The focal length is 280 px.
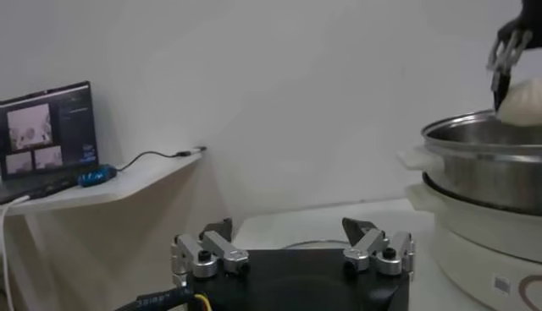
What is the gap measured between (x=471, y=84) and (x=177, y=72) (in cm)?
74.0

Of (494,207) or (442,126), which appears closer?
(494,207)

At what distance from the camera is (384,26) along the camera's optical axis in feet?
2.144

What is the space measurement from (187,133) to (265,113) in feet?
0.766

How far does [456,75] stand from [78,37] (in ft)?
3.328

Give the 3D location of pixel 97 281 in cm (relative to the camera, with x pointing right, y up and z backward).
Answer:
(-60.5, -42.6, -94.7)

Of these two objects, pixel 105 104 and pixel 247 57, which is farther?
pixel 105 104

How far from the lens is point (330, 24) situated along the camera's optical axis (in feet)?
2.207

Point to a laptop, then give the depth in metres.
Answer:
[46,135], 0.814 metres

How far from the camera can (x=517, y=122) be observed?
1.310 feet

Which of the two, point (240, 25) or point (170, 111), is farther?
point (170, 111)

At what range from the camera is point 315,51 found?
0.691 meters

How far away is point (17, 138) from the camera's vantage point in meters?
0.839

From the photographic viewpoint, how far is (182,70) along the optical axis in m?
0.758

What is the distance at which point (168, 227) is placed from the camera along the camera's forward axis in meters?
0.859

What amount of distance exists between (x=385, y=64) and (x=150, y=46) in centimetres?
62.3

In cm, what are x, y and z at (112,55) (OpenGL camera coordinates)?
(-45.9, 29.3, -78.4)

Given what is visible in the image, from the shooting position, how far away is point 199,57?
0.743 metres
